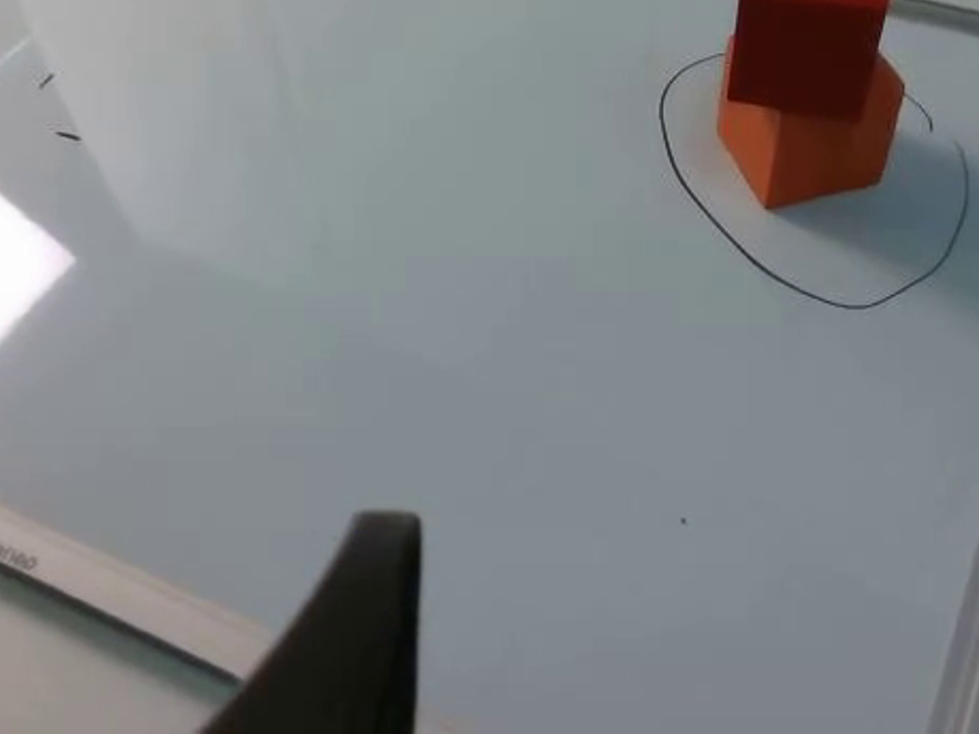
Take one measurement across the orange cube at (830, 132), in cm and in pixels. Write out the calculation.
Real size ~ 6.6 cm
Endpoints: (720, 124), (892, 137)
Size in pixels = sqrt((892 - 720)**2 + (137 - 124)**2) = 172 px
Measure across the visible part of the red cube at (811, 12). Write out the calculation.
Real size ~ 4.6 cm
Endpoints: (740, 0), (881, 24)
Size in pixels = sqrt((881 - 740)**2 + (24 - 0)**2) = 143 px
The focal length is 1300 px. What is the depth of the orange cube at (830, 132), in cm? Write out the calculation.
Distance = focal length * real size / size in pixels = 1300 * 6.6 / 172 = 49.9 cm
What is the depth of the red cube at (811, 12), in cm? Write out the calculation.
Distance = focal length * real size / size in pixels = 1300 * 4.6 / 143 = 41.8 cm
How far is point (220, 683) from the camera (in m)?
0.398
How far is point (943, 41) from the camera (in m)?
0.571
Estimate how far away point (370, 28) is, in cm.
60.3
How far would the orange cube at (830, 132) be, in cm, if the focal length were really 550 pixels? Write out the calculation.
Distance = focal length * real size / size in pixels = 550 * 6.6 / 172 = 21.1 cm
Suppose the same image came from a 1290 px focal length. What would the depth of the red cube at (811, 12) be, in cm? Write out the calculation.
Distance = focal length * real size / size in pixels = 1290 * 4.6 / 143 = 41.5 cm
